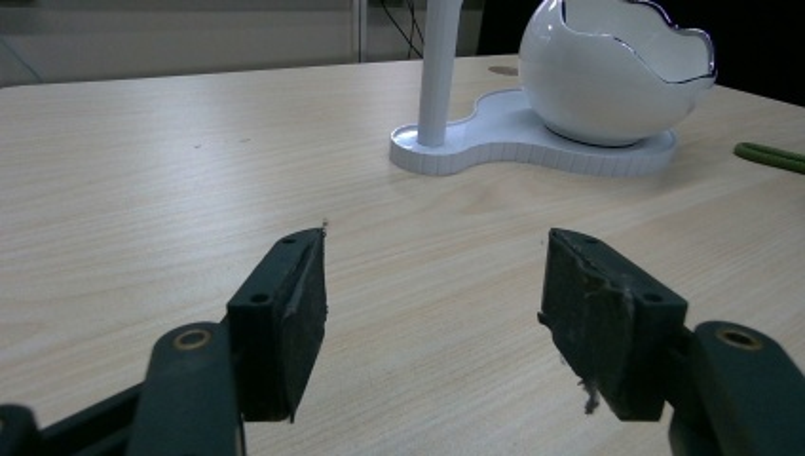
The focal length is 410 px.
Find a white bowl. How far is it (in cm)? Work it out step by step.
Location: (619, 69)
Opposite edges: (521, 73), (714, 73)
Apparent size = 714 - 521 = 193 px
Actual size ≈ 13.0 cm
Depth = focal length * actual size / apparent size = 410 * 13.0 / 193 = 27.6 cm
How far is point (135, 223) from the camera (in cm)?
21.3
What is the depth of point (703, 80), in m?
0.263
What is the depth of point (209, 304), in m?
0.169
